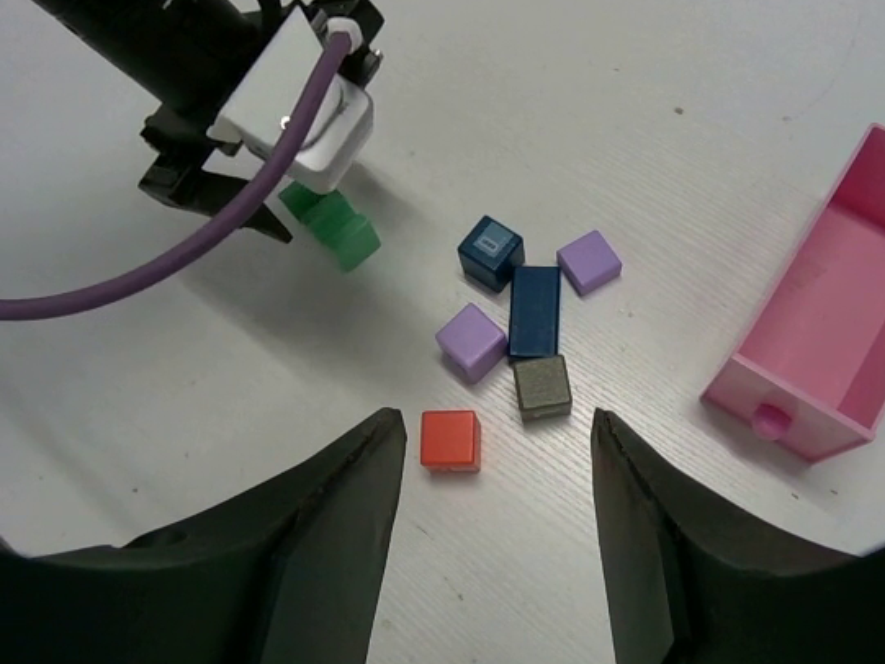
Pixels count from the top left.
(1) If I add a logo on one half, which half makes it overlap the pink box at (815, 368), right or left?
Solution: right
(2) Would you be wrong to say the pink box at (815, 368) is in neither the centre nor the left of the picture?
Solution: no
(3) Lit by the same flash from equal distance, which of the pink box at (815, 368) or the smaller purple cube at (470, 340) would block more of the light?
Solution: the pink box
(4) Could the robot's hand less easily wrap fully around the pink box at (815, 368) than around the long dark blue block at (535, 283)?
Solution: yes
